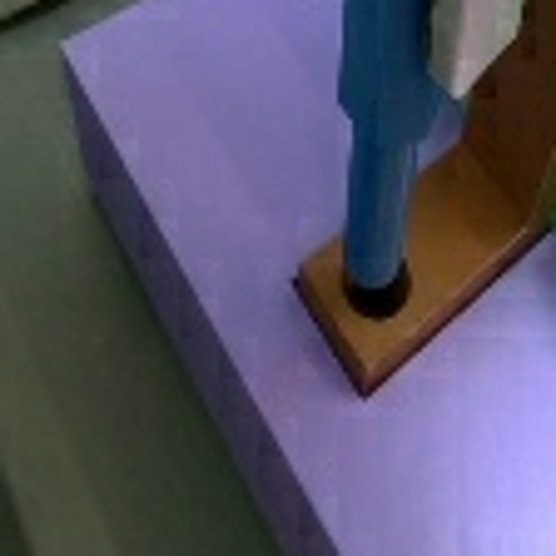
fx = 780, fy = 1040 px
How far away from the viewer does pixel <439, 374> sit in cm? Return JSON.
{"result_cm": 21.0}
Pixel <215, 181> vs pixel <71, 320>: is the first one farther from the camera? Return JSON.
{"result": false}
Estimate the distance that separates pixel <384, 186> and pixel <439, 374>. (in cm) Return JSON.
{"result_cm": 5.4}
